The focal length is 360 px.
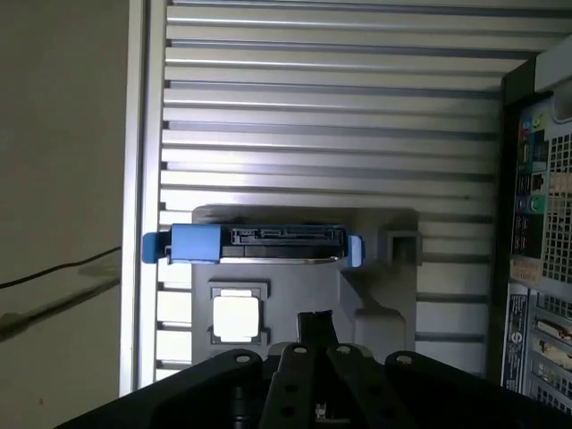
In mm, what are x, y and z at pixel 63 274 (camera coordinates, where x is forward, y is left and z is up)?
(1155, 733, -182)

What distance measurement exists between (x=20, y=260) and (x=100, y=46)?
29.83 inches

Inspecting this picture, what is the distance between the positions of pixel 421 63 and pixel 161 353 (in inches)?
15.21

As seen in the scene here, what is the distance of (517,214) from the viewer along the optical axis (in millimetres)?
327

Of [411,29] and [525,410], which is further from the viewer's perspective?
[411,29]

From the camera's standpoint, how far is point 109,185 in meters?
1.152

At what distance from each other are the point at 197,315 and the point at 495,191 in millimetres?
317

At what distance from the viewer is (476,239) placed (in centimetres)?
34.8

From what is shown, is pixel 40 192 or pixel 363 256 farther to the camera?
pixel 40 192

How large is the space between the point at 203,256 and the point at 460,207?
0.272 metres

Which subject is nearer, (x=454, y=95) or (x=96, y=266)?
(x=454, y=95)

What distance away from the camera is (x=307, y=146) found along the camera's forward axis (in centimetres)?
34.8

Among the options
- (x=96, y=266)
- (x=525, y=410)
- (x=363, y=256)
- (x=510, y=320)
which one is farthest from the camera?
(x=96, y=266)

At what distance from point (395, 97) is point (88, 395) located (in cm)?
130.9

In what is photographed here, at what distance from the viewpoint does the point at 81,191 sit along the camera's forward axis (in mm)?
1156

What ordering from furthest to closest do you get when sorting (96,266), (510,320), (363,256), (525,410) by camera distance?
(96,266) → (510,320) → (363,256) → (525,410)

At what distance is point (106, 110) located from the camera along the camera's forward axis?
115.6cm

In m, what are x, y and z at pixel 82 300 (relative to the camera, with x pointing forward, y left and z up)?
(1.151, 0.666, -0.266)

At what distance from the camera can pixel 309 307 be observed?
1.109 feet

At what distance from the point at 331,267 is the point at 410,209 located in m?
0.097

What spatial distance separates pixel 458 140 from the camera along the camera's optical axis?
0.348 meters

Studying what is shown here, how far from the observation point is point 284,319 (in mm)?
338

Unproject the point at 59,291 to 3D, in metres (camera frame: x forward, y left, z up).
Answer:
(1.155, 0.746, -0.238)
